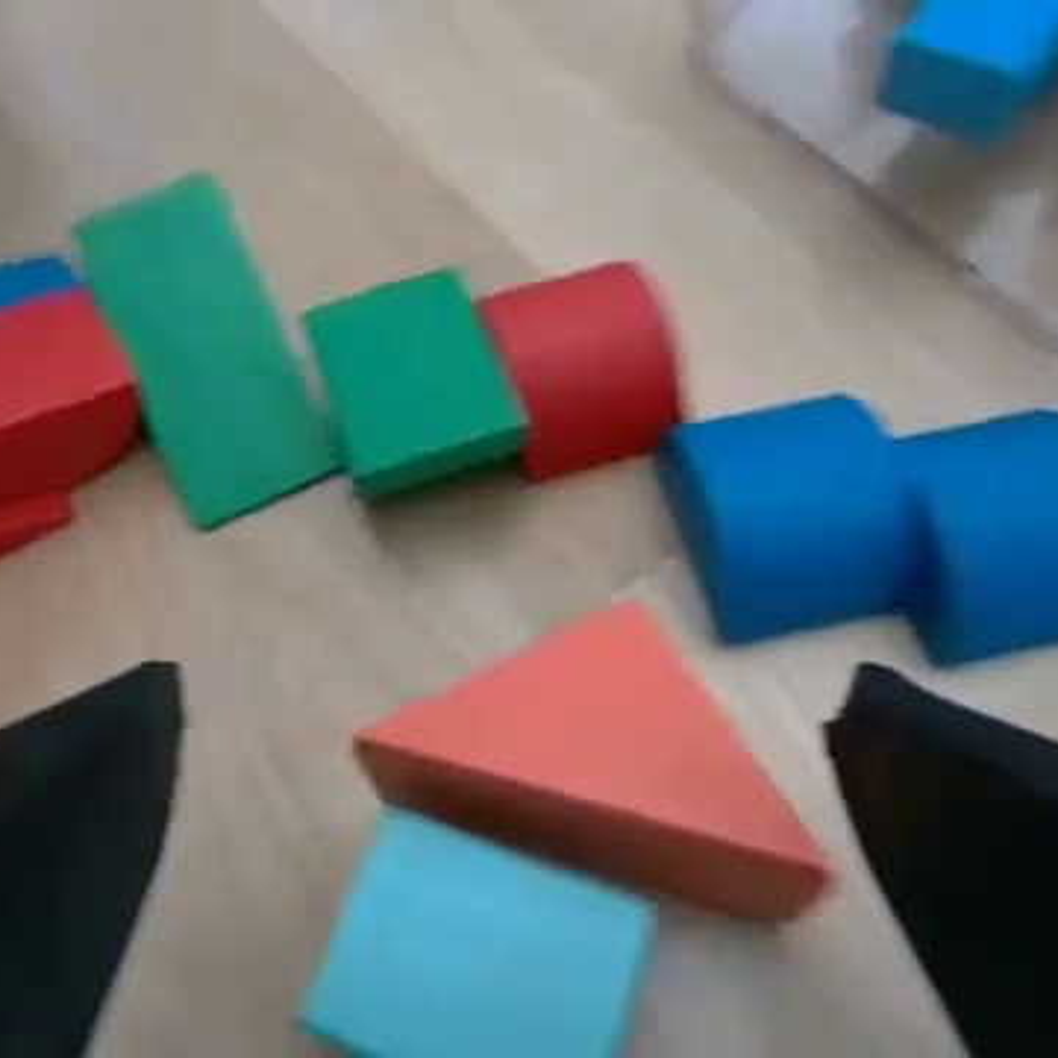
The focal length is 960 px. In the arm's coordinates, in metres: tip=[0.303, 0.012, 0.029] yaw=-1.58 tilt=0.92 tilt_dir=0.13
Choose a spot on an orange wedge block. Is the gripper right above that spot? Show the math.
Orange wedge block: at (615, 747)
Where the gripper would land: (527, 731)
Error right in the image ≈ 0.011 m
Error up in the image ≈ -0.003 m
Image right, in the arm's axes = (cos(yaw), sin(yaw)) = (cos(-1.58), sin(-1.58)) = (-0.009, -1.000)
Image up, in the arm's axes = (-sin(yaw), cos(yaw)) = (1.000, -0.009)
Move = error right × image right + error up × image up = 0.011 × (-0.009, -1.000) + (-0.003) × (1.000, -0.009) = (-0.003, -0.011) m
Target = tip + move = (0.303, 0.012) + (-0.003, -0.011) = (0.300, 0.001) m
Length of the move = √((-0.003)² + (-0.011)²) = 0.011 m
Lined up (within 0.02 m)? 0.011 < 0.02, so yes
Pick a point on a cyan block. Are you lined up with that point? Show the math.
Cyan block: at (468, 941)
Where the gripper would land: (527, 731)
Error right in the image ≈ -0.010 m
Error up in the image ≈ -0.023 m
Image right, in the arm's axes = (cos(yaw), sin(yaw)) = (cos(-1.58), sin(-1.58)) = (-0.009, -1.000)
Image up, in the arm's axes = (-sin(yaw), cos(yaw)) = (1.000, -0.009)
Move = error right × image right + error up × image up = -0.010 × (-0.009, -1.000) + (-0.023) × (1.000, -0.009) = (-0.023, 0.010) m
Target = tip + move = (0.303, 0.012) + (-0.023, 0.010) = (0.280, 0.022) m
Length of the move = √((-0.023)² + 0.010²) = 0.025 m
Lined up (within 0.02 m)? 0.025 ≥ 0.02, so no
